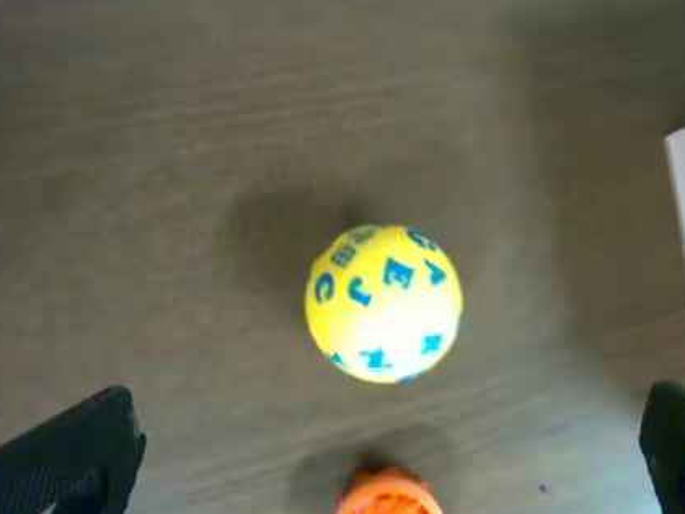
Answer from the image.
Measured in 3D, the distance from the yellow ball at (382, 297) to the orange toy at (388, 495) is 9.7 cm.
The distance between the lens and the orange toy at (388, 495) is 23.2 cm.
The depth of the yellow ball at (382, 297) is 19.8 cm.
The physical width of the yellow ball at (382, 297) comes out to 6.3 cm.
